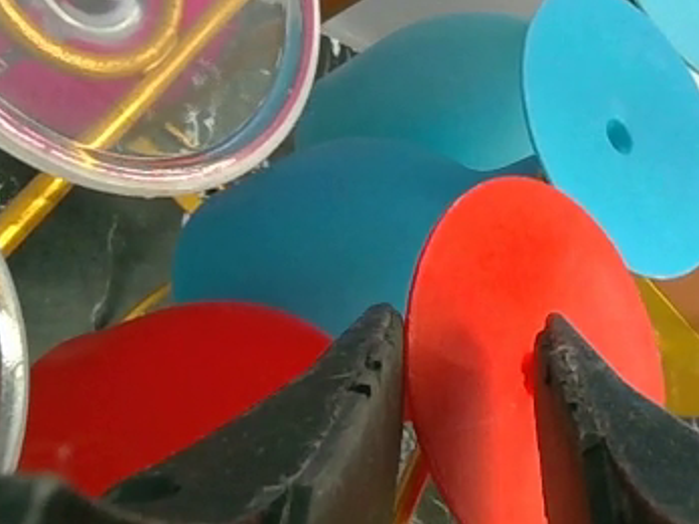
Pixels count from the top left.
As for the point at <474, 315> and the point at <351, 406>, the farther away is the point at <474, 315>.
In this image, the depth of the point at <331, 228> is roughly 26 cm.
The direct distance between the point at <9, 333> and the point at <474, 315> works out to 7 cm.
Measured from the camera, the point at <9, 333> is 10 cm away.
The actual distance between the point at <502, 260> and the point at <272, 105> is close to 5 cm.
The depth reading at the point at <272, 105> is 14 cm.
